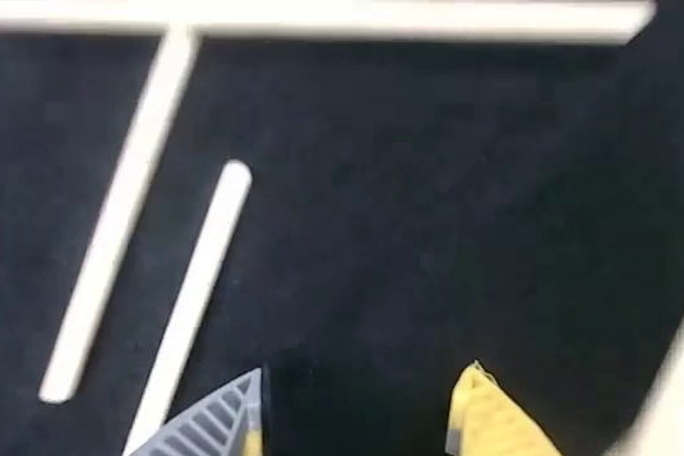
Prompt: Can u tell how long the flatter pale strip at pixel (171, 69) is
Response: The longest measurement of the flatter pale strip at pixel (171, 69) is around 3.3 in.

